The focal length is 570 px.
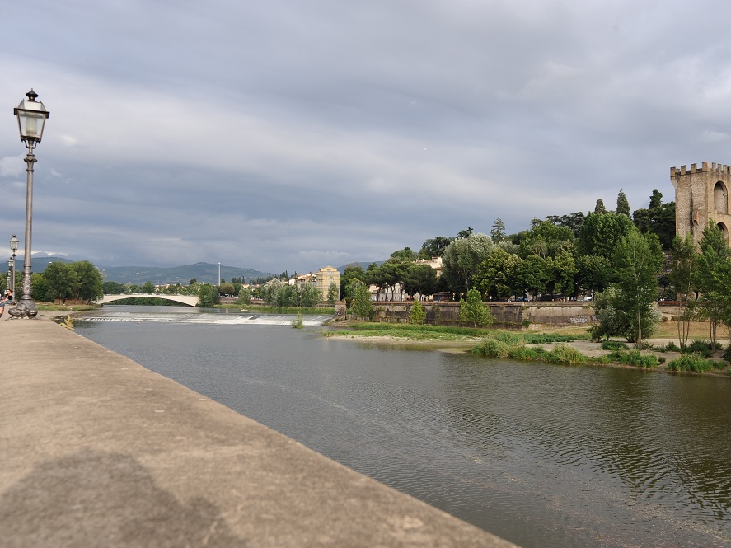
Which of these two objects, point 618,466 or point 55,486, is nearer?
point 55,486

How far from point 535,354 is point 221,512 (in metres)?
38.4

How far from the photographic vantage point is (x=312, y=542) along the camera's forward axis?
5.91 feet

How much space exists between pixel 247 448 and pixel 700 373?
34159 mm

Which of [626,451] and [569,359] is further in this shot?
[569,359]

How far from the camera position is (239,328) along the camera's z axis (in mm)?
71274

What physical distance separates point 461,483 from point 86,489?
1191cm

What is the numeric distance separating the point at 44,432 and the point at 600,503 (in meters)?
12.0

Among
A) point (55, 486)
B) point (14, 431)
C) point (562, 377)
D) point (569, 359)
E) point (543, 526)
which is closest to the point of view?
point (55, 486)

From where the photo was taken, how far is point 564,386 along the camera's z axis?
2689cm

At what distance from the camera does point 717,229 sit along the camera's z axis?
42.3m

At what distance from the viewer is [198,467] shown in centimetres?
243

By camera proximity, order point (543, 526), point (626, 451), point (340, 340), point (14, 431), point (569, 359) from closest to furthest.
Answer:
point (14, 431), point (543, 526), point (626, 451), point (569, 359), point (340, 340)

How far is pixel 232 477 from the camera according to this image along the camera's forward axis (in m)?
2.31

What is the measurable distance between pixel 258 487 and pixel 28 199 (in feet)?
43.3

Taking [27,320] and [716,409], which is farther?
[716,409]

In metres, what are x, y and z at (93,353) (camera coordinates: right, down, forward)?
(-3.13, 0.92, 6.52)

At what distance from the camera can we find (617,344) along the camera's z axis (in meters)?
39.2

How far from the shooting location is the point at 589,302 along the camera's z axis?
5937 cm

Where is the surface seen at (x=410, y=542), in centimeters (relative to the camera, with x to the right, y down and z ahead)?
(14, 85, 182)

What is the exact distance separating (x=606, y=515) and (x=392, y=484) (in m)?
4.33

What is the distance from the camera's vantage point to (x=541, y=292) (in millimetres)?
62018

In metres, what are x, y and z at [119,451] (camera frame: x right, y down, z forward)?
(-1.12, 0.81, 2.58)
